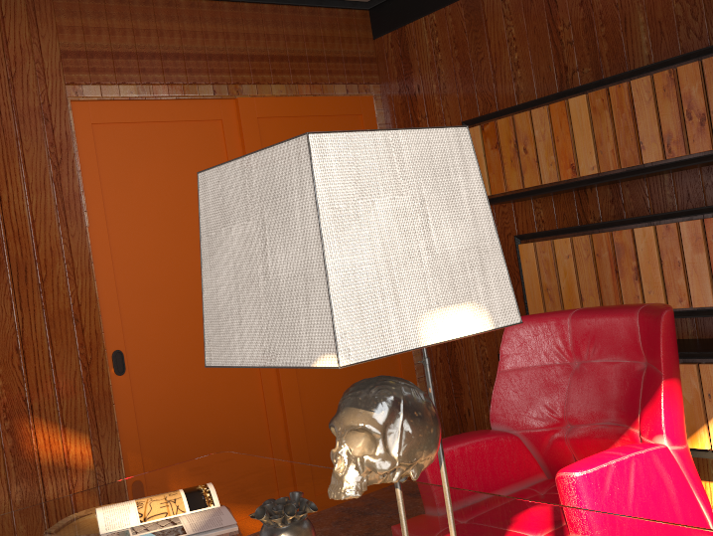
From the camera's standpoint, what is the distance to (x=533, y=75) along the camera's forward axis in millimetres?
4012

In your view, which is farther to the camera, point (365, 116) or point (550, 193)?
point (365, 116)

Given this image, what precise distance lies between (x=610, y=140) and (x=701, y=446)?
1172 mm

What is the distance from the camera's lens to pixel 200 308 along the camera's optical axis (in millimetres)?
4064

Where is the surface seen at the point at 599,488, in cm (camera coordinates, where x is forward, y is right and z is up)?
(205, 55, -50)

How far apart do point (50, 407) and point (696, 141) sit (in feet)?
8.73

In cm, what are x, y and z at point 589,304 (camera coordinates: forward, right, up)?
(355, 93, -15)

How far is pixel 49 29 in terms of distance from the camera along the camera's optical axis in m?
3.67

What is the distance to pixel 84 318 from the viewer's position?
12.0ft

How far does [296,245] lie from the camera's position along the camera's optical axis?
1.06 m

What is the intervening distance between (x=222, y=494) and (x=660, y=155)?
1.97 meters

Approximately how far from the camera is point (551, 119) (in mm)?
3575

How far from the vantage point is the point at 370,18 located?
15.7 ft

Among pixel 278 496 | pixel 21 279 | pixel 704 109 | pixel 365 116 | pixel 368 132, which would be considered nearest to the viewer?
pixel 368 132

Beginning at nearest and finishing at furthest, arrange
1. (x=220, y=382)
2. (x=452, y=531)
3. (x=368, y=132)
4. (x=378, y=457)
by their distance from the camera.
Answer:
(x=368, y=132)
(x=378, y=457)
(x=452, y=531)
(x=220, y=382)

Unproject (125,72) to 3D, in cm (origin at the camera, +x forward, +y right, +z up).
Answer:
(387, -103, 87)

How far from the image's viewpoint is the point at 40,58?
363 cm

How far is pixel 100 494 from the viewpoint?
2.59 metres

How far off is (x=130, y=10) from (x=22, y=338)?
154cm

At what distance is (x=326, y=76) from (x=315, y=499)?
2.86 metres

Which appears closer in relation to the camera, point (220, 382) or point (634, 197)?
point (634, 197)

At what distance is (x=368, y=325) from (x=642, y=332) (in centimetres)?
166

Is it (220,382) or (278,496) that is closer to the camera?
(278,496)
